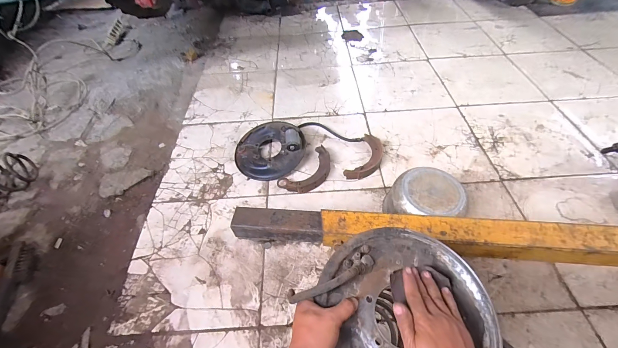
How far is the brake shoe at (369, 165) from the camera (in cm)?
100.0
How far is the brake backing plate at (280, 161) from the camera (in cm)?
104.6
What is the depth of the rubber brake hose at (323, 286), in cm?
41.7
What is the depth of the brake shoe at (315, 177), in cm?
98.8
